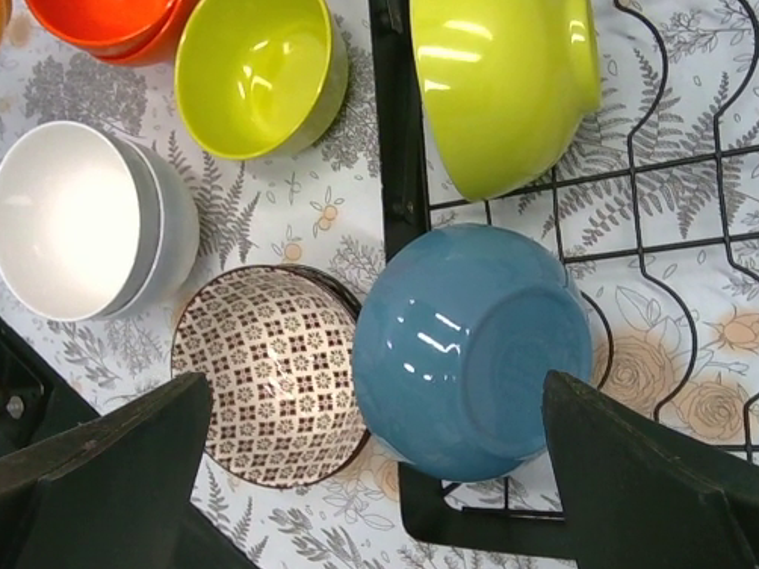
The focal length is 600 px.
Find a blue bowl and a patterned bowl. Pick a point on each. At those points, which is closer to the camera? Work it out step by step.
Blue bowl: at (475, 310), depth: about 22.3 cm
Patterned bowl: at (266, 332), depth: about 35.0 cm
Compare the depths: 22.3 < 35.0
Closer: blue bowl
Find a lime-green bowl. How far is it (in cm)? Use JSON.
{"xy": [263, 61], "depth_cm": 38.2}
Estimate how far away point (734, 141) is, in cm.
27.3
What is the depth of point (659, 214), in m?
0.29
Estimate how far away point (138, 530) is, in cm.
10.6
